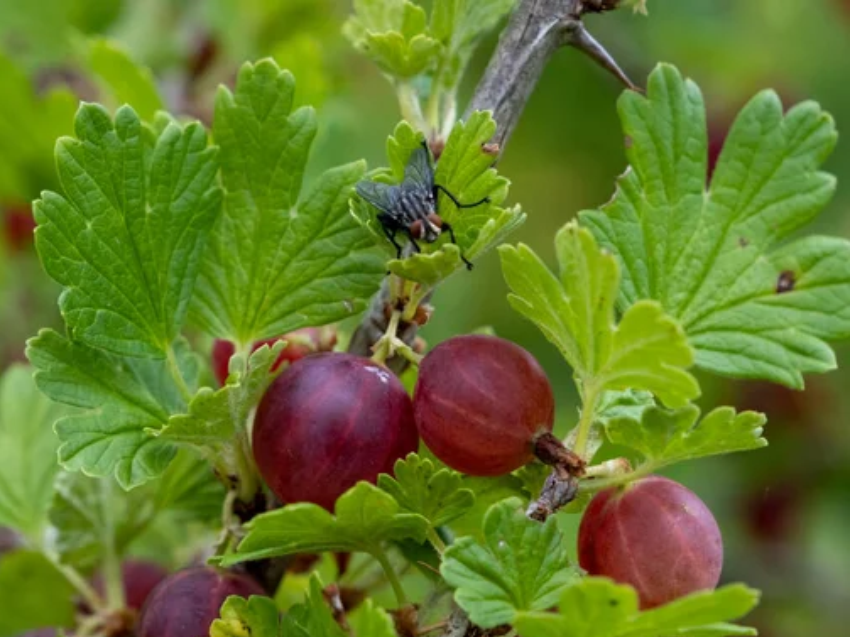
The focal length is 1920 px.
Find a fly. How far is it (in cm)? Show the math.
Location: (413, 203)
Edge pixels: (374, 181), (472, 269)
Apparent span = sqrt((472 - 374)**2 + (269 - 181)**2) = 132 px
Physical span ~ 1.3 cm
Distance = focal length * physical span / apparent span = 1920 * 1.3 / 132 = 18.9 cm
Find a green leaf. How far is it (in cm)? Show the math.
Location: (729, 232)
Edge pixels: (654, 70), (800, 387)
Apparent span = sqrt((800 - 654)**2 + (387 - 70)**2) = 349 px
Physical span ~ 3.6 cm
Distance = focal length * physical span / apparent span = 1920 * 3.6 / 349 = 19.8 cm
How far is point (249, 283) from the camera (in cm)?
20.8
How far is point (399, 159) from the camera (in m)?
0.19
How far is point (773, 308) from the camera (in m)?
0.20
